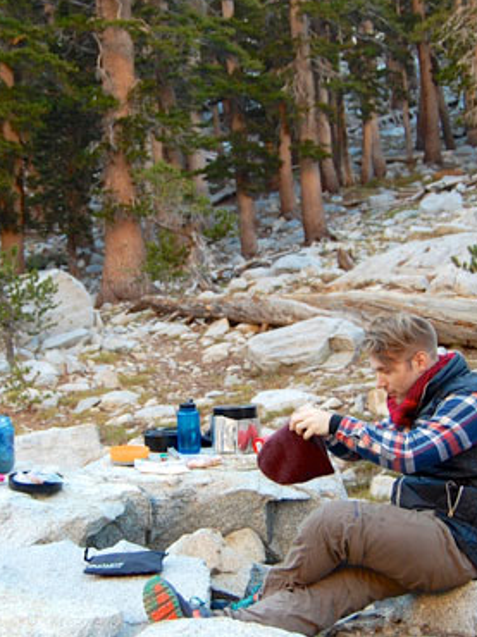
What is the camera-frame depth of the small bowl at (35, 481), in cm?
617.6
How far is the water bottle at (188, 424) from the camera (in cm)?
677.0
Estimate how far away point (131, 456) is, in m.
6.85
